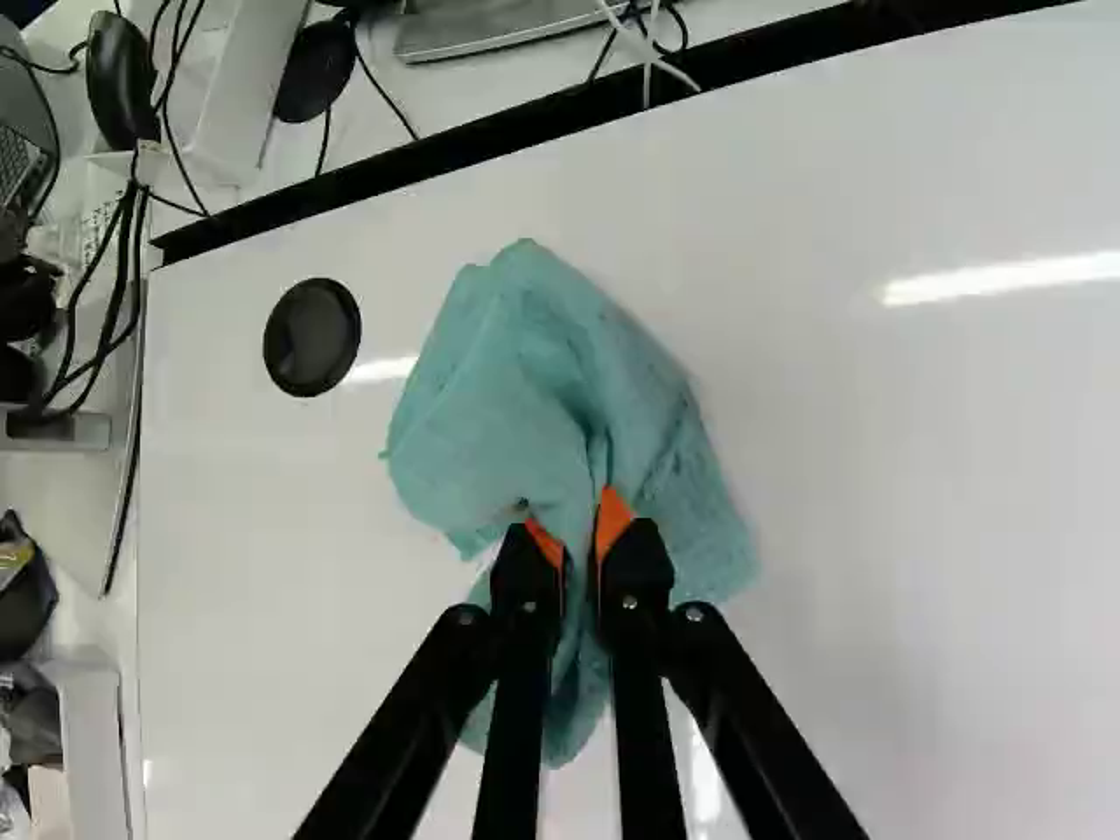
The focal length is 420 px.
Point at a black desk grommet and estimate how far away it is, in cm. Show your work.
Location: (312, 338)
Endpoints: (312, 279), (312, 396)
Apparent size = 396 - 279 = 117 px
Real size ≈ 8.9 cm
Depth = focal length × real size / apparent size = 420 × 8.9 / 117 = 31.9 cm
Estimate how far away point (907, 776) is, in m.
0.188
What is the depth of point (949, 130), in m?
0.209
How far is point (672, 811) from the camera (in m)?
0.079
